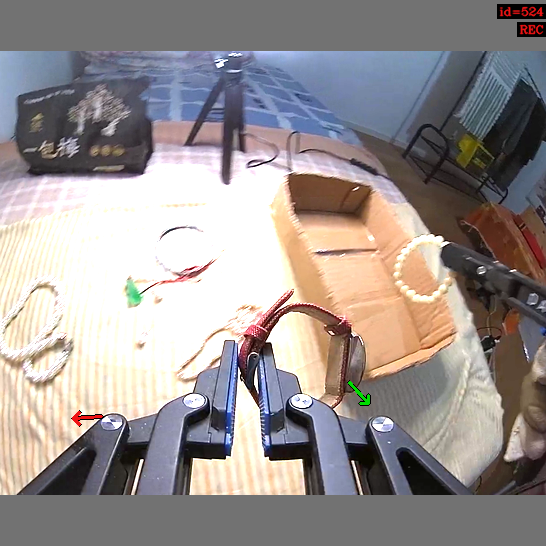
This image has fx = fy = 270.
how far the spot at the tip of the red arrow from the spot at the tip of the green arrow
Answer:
296 mm
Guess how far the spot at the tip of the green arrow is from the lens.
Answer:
252 mm
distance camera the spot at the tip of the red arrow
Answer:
157 mm
